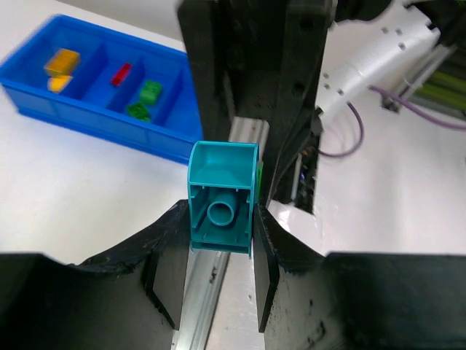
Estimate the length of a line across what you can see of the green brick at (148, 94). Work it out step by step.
Real size ≈ 5.0 cm
Endpoints: (144, 104), (155, 82)
Size in pixels = √((155 − 144)² + (104 − 82)²) = 25 px
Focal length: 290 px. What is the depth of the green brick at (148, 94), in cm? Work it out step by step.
Depth = focal length × real size / size in pixels = 290 × 5.0 / 25 = 58.0 cm
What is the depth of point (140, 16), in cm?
72.0
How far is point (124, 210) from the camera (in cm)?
46.1
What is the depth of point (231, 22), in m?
0.163
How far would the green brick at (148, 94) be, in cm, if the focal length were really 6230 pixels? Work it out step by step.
Depth = focal length × real size / size in pixels = 6230 × 5.0 / 25 = 1246.0 cm
